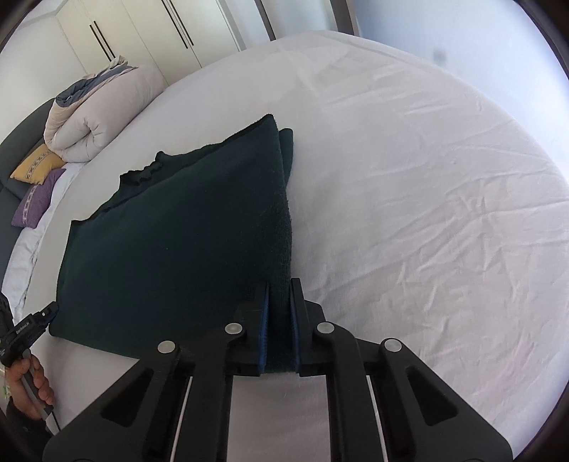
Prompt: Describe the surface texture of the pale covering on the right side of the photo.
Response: Wrinkled and creased

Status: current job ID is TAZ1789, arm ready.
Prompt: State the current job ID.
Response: TAZ1789

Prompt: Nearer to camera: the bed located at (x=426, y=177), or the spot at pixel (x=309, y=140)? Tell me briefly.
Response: The bed located at (x=426, y=177) is closer to the camera.

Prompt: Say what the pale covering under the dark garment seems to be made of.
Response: Fabric

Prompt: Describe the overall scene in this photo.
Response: A dark garment lies folded on a large, pale bed-like surface, with black gripper fingers reaching in from the bottom edge. At the left, a hand holds another black device near the garment, and behind it are cushions and a rolled-up quilt. Pale cabinets with dark handles stand in the background.

